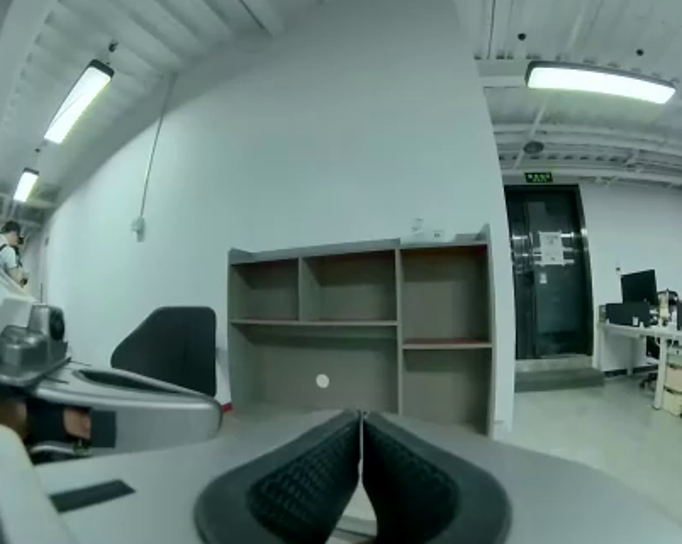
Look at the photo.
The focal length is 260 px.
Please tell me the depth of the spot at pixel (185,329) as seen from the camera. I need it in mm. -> Around 849 mm.
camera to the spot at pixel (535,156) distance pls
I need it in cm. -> It's 257.3 cm away.
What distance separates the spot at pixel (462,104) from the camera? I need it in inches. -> The camera is 31.6 in from the spot at pixel (462,104).
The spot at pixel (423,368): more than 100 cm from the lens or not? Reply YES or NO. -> NO
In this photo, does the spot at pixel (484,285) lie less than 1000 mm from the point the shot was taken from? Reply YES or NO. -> YES
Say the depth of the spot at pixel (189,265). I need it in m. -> About 1.211 m.
